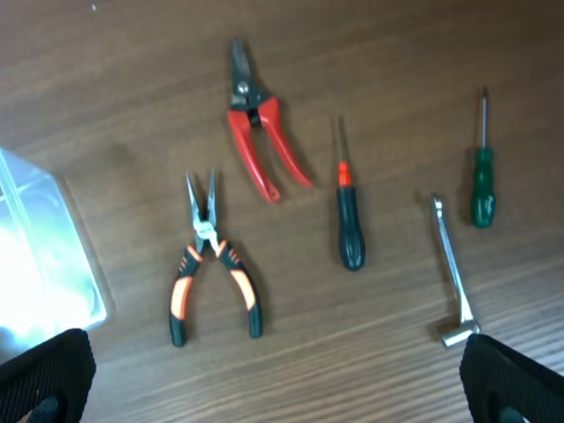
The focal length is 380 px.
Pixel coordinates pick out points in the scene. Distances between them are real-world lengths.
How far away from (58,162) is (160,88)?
0.128 meters

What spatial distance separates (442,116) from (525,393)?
0.344 metres

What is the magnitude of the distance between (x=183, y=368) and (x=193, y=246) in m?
0.112

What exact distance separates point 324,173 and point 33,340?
319mm

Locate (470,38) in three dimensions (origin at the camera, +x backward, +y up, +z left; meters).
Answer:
(-0.384, 0.175, -0.190)

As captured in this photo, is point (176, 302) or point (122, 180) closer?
point (176, 302)

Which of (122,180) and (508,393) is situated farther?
(122,180)

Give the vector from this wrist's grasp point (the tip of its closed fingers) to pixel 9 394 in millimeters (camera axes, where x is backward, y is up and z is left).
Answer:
(29, 2, 46)

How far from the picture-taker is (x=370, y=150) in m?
0.370

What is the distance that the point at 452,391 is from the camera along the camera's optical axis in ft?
1.094

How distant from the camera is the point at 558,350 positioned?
33.5 cm

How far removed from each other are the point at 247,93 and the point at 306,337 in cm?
23.7

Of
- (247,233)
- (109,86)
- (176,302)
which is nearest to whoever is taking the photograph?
(176,302)

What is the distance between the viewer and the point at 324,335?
34.5cm

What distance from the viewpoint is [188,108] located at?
0.385m

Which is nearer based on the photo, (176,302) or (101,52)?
(176,302)

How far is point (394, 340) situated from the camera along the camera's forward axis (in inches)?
13.47

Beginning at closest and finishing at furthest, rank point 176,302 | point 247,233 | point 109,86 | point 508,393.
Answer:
1. point 508,393
2. point 176,302
3. point 247,233
4. point 109,86

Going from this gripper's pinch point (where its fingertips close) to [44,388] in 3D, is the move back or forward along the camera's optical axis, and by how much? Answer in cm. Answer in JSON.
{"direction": "back", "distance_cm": 1.9}

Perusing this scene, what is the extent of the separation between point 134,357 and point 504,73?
17.67 inches

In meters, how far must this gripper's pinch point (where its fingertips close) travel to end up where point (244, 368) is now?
0.273

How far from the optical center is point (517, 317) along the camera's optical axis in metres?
0.341

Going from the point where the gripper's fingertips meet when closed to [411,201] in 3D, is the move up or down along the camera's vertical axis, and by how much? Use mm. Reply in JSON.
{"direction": "up", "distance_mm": 44}

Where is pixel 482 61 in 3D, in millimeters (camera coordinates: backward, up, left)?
(-379, 149, -199)

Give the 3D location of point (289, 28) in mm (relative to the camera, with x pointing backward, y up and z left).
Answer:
(-394, 190, -8)

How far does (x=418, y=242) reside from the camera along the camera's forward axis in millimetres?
354

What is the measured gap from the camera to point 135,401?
1.125 ft
